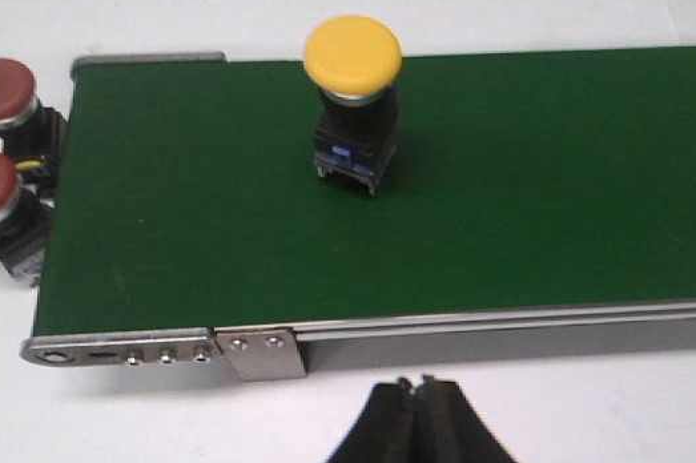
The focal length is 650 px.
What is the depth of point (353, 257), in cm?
29.8
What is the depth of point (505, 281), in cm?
29.6
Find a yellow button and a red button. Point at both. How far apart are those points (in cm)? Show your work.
Yellow button: at (351, 59), depth ≈ 25.1 cm
Red button: at (8, 77), depth ≈ 32.5 cm
Difference across the image ≈ 17.7 cm
Depth difference = 32.5 - 25.1 = 7.4 cm
Straight-line distance = √(difference across the image² + depth difference²) = √(17.7² + 7.4²) = 19.2 cm
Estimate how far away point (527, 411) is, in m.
0.342
